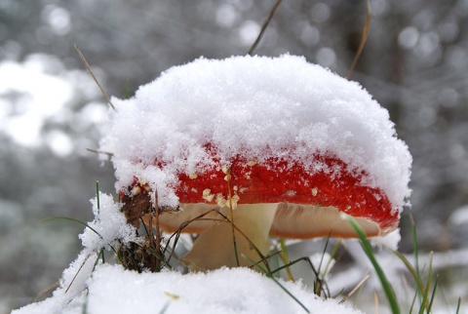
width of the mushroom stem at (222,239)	2.4 centimeters.
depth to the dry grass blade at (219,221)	24.6 centimeters.
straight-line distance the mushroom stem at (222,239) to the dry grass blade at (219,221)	0.7 centimeters.
